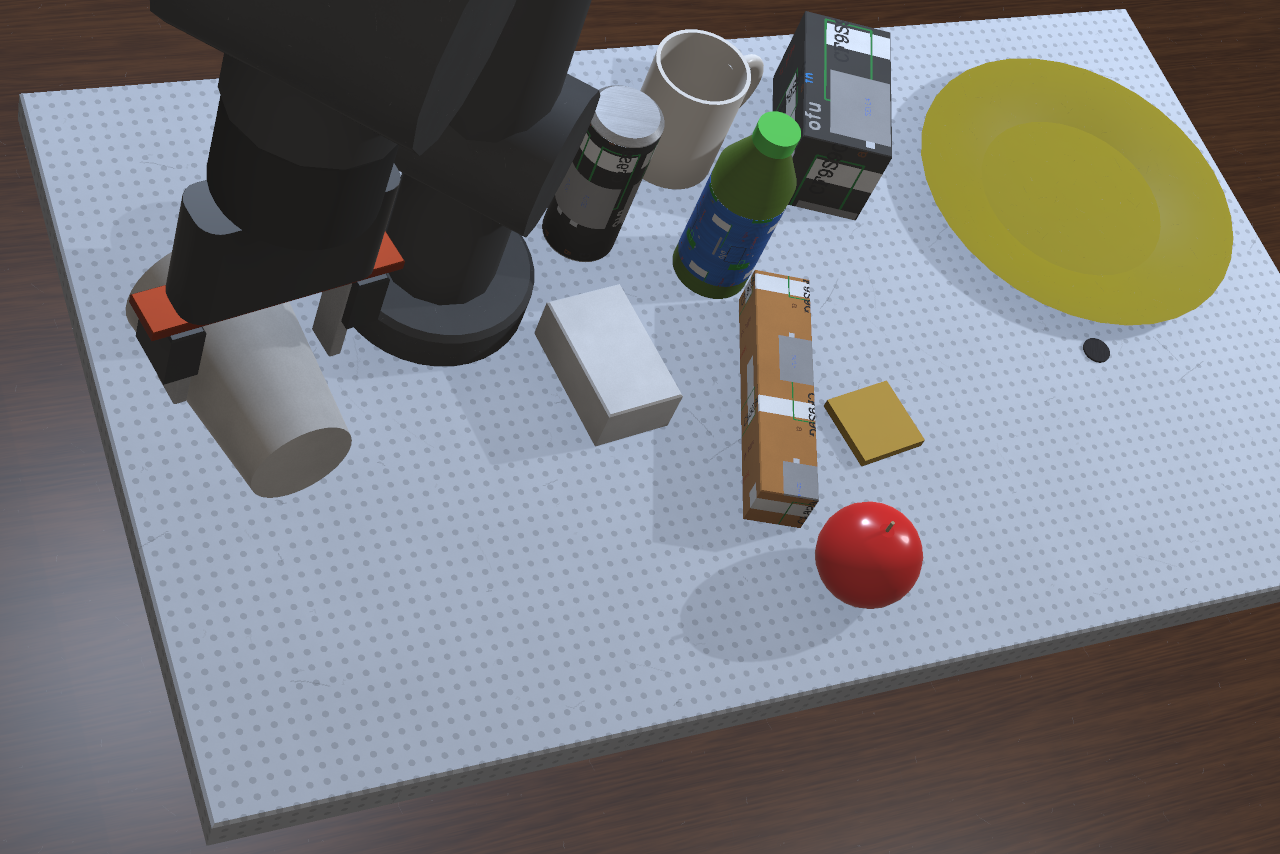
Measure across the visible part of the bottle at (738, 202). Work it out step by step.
Actual size ~ 5.4 cm
Endpoints: (705, 186), (777, 221)
Apparent size = sqrt((777 - 705)**2 + (221 - 186)**2) = 80 px
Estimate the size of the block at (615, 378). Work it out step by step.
Actual size ~ 10.3 cm
Endpoints: (571, 296), (644, 431)
Apparent size = sqrt((644 - 571)**2 + (431 - 296)**2) = 153 px
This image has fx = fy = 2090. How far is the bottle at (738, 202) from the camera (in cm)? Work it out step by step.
Distance = focal length * actual size / apparent size = 2090 * 5.4 / 80 = 141.1 cm
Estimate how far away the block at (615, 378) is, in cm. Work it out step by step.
Distance = focal length * actual size / apparent size = 2090 * 10.3 / 153 = 140.7 cm
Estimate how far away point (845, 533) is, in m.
1.339
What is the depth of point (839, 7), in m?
3.048
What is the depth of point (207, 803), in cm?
118.4
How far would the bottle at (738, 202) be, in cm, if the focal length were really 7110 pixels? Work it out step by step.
Distance = focal length * actual size / apparent size = 7110 * 5.4 / 80 = 479.9 cm
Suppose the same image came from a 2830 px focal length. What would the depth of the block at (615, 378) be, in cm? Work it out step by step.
Distance = focal length * actual size / apparent size = 2830 * 10.3 / 153 = 190.5 cm
